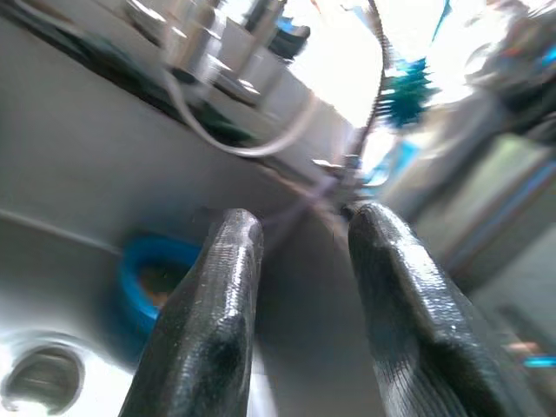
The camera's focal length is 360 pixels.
* **estimated 3D distance, the blue bowl at <143, 269> to the spot at pixel <109, 175>:** 125 millimetres
* **depth order the spot at pixel <400, 264> vs the spot at pixel <342, 133> - farther:** the spot at pixel <342, 133>
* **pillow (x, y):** pillow not found
